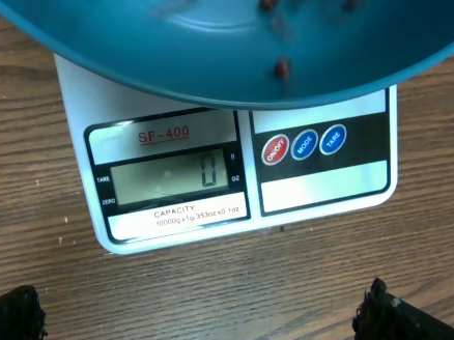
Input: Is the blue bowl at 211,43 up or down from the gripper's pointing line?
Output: Up.
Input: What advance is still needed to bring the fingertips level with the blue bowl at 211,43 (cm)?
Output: Around 7.6 cm.
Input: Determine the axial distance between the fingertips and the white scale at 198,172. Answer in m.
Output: Around 0.073 m.
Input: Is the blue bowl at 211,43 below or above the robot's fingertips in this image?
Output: Above.
